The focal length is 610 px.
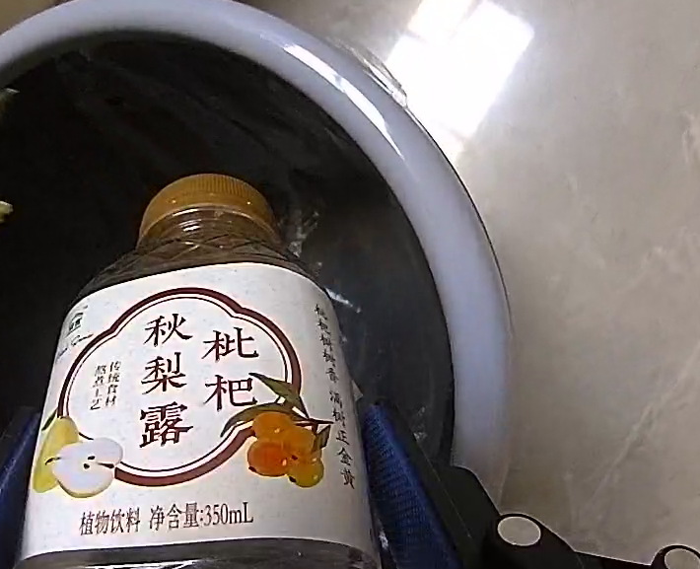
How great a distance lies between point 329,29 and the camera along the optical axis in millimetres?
388

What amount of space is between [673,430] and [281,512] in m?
0.355

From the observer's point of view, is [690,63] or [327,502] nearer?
[327,502]

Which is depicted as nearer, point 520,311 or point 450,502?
point 450,502

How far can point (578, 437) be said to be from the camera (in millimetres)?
364

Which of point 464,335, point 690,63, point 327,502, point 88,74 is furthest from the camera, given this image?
point 690,63

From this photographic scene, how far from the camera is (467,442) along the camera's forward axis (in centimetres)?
13.5

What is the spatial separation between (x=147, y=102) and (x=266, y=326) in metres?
0.124

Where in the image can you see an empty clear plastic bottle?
(197, 508)

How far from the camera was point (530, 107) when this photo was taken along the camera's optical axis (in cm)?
36.1

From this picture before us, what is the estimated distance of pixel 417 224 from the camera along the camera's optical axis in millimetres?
135

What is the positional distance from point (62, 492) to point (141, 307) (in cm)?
3.4

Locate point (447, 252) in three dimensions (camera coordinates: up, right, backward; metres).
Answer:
(0.007, 0.022, -0.134)

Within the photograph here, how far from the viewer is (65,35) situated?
14.9 centimetres

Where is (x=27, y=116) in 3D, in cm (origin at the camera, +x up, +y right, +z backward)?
(5.9, -11.0, -18.3)

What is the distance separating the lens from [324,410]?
94mm

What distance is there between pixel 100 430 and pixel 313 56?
97mm

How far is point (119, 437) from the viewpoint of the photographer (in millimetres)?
82
